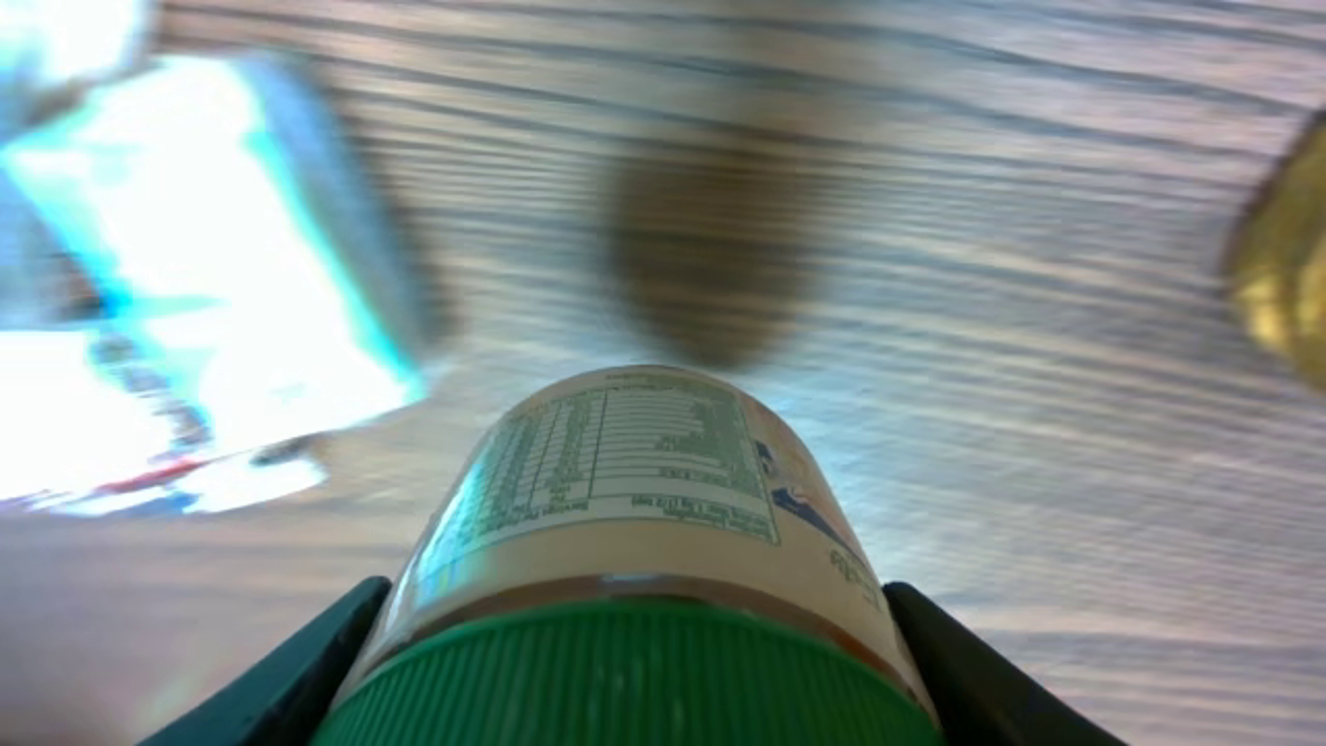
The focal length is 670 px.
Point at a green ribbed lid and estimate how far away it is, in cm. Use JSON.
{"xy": [591, 672], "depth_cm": 5.7}
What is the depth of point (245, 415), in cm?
15.6
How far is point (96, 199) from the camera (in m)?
0.134
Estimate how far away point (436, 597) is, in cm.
7.0
